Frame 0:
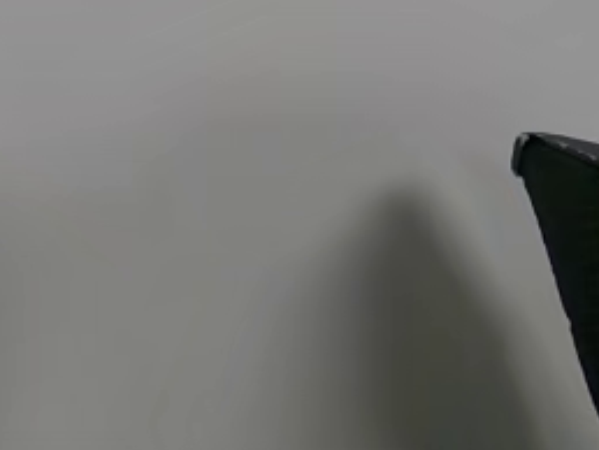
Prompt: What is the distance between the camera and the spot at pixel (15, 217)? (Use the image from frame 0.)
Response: 10.4 cm

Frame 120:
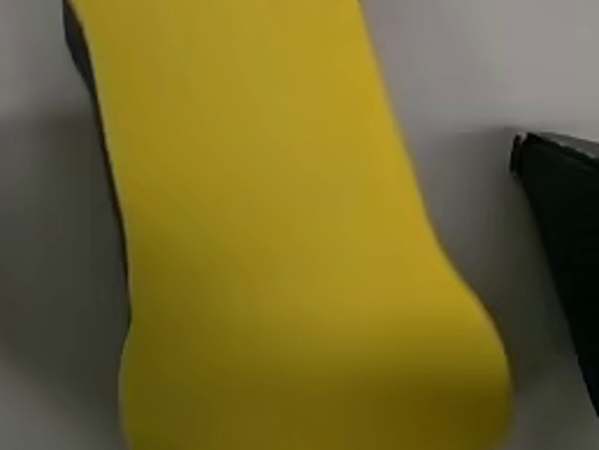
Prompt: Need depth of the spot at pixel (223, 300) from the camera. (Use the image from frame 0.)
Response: 10.7 cm

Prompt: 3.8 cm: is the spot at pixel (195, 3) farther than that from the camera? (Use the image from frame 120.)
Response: Yes

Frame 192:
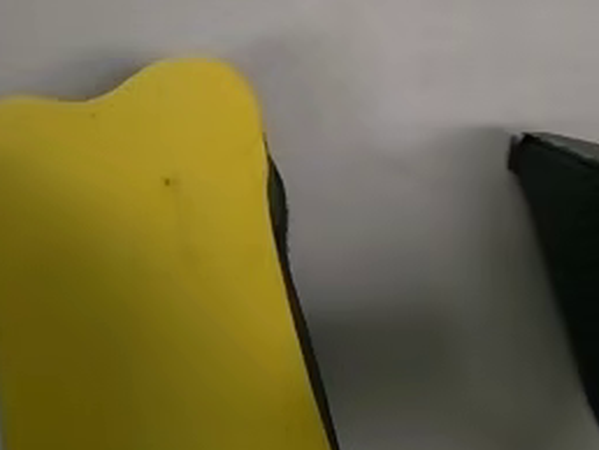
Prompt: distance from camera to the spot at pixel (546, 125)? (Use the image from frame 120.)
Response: 11.6 cm

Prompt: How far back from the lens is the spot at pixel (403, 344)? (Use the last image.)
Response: 11.3 cm

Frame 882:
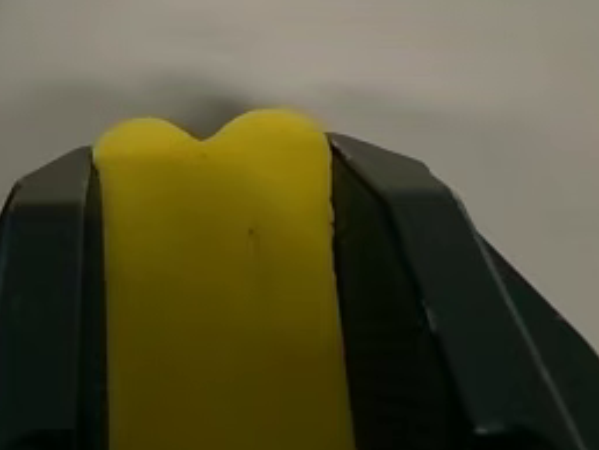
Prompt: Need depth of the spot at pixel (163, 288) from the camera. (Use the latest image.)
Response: 8.7 cm

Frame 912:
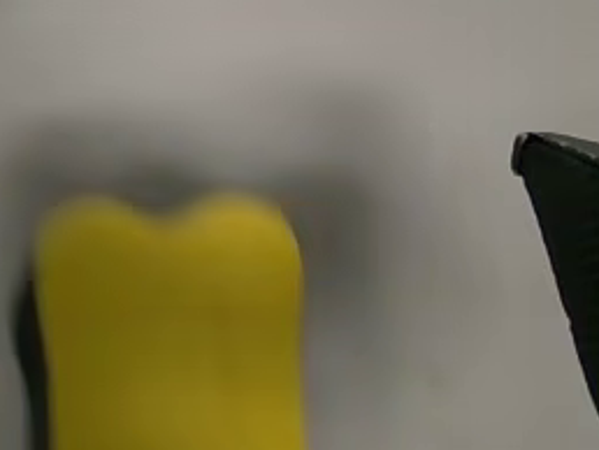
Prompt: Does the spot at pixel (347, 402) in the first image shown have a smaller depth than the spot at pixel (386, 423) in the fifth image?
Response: Yes

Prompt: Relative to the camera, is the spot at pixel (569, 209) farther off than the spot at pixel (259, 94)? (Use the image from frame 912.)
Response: No

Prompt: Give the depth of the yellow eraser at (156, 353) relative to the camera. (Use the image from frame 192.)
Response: 8.9 cm

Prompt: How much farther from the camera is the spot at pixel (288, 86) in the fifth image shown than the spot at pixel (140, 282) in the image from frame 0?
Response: 2.0 cm

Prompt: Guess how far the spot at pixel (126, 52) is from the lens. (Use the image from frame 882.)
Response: 10.9 cm

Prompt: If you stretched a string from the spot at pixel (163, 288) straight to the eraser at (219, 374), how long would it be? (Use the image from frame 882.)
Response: 0.9 cm

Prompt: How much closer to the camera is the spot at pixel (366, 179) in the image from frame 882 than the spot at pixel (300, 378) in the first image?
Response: 2.0 cm

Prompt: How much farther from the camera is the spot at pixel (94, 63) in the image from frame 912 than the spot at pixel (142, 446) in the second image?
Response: 2.3 cm

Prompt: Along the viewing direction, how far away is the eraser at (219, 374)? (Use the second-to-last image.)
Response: 8.8 cm

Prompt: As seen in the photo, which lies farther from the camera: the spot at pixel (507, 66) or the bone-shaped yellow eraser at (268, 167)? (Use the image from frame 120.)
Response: The spot at pixel (507, 66)

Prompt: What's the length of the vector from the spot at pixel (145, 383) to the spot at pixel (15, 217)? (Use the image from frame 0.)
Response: 2.4 cm

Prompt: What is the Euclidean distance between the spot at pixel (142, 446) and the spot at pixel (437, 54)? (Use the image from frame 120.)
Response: 5.8 cm

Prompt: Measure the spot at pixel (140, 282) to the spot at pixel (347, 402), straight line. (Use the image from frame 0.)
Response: 2.6 cm

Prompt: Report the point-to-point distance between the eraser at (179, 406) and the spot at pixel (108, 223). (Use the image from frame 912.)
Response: 2.2 cm

